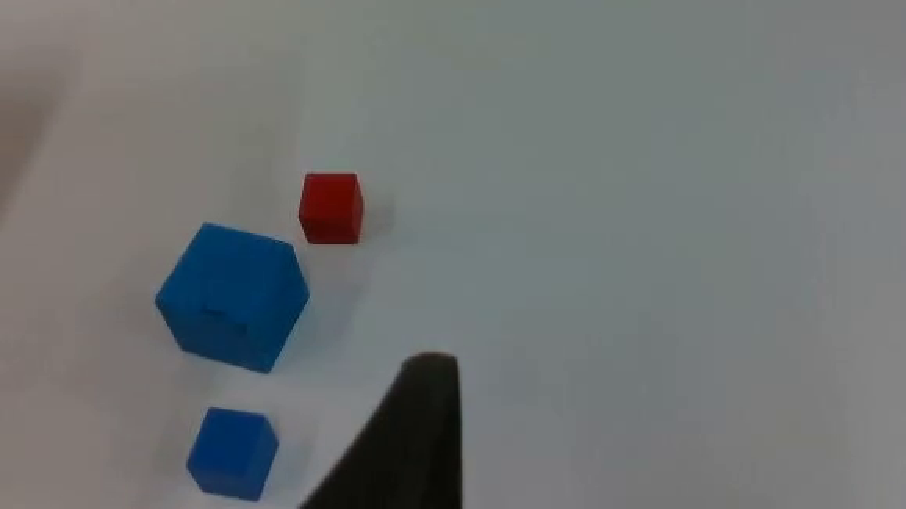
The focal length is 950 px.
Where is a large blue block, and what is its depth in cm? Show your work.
Pixel: (230, 301)
Edges: (202, 355), (263, 237)
Apparent size = √((263 − 202)² + (355 − 237)²) = 133 px
Real size ≈ 6.9 cm
Depth = focal length × real size ÷ apparent size = 950 × 6.9 ÷ 133 = 49.3 cm
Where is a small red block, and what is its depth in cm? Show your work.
Pixel: (332, 204)
Edges: (330, 174), (330, 243)
Apparent size = 243 − 174 = 69 px
Real size ≈ 3.9 cm
Depth = focal length × real size ÷ apparent size = 950 × 3.9 ÷ 69 = 53.7 cm
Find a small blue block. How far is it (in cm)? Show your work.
Pixel: (230, 458)
Edges: (196, 440), (270, 466)
Apparent size = √((270 − 196)² + (466 − 440)²) = 78 px
Real size ≈ 3.6 cm
Depth = focal length × real size ÷ apparent size = 950 × 3.6 ÷ 78 = 43.8 cm
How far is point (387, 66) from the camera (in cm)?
64.7
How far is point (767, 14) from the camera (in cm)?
68.0
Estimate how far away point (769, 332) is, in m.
0.51
